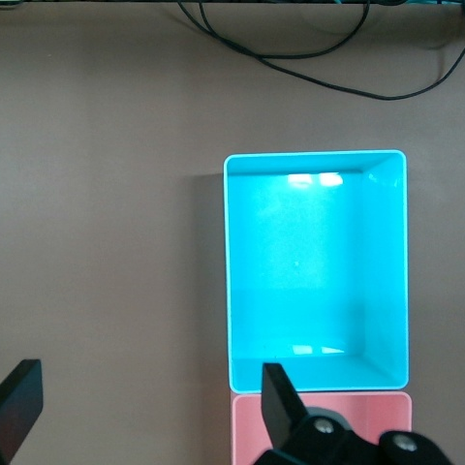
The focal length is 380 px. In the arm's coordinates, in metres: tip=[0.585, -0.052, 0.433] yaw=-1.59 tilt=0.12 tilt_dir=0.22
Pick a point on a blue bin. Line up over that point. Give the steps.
Blue bin: at (313, 163)
Spot straight below the gripper: (178, 271)
Offset right in the image ~ 0.195 m
Offset up in the image ~ 0.159 m
Image right, in the arm's axes = (cos(yaw), sin(yaw)) = (cos(-1.59), sin(-1.59)) = (-0.019, -1.000)
Image up, in the arm's axes = (-sin(yaw), cos(yaw)) = (1.000, -0.019)
Move = offset right * image right + offset up * image up = 0.195 * (-0.019, -1.000) + 0.159 * (1.000, -0.019) = (0.155, -0.198) m
Target = tip + move = (0.585, -0.052) + (0.155, -0.198) = (0.740, -0.250) m
Distance to move = sqrt(0.155**2 + (-0.198)**2) = 0.251 m
Lined up before the move (within 0.02 m)? 0.251 >= 0.02, so no
